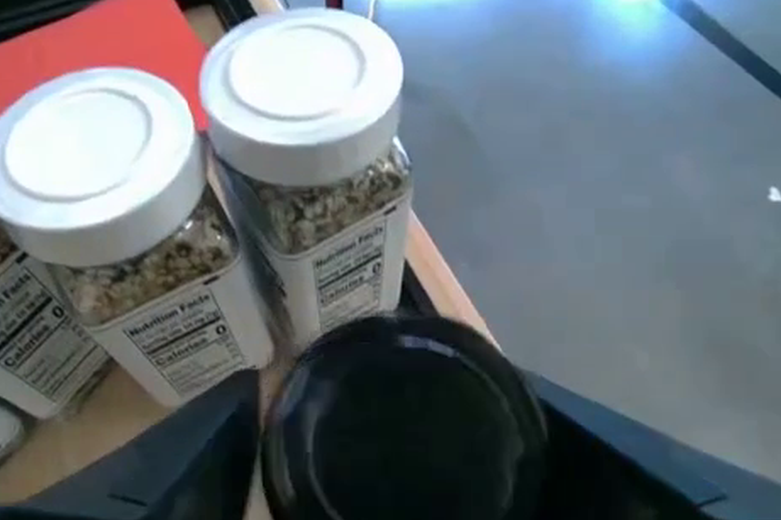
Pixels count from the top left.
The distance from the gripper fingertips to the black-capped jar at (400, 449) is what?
3.0 centimeters.

